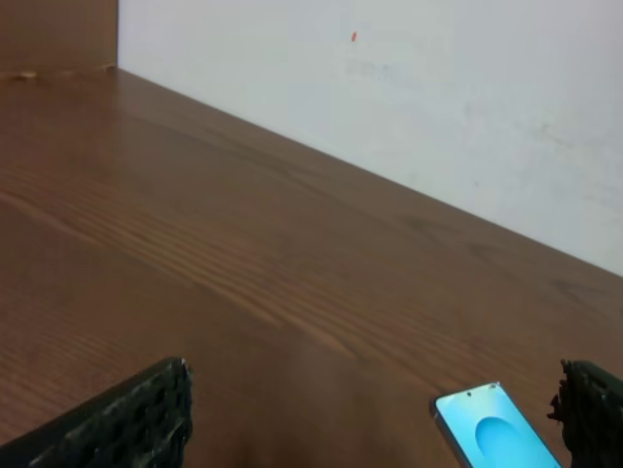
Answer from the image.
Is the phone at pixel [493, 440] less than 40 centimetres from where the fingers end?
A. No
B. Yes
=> B
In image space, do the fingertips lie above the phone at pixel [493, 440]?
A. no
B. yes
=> B
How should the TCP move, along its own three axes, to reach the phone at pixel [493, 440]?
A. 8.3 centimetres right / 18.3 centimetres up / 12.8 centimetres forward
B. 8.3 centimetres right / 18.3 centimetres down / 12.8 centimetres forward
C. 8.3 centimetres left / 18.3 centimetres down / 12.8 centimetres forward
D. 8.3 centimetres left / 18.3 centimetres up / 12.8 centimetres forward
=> B
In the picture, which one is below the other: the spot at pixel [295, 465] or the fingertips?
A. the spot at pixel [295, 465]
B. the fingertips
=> A
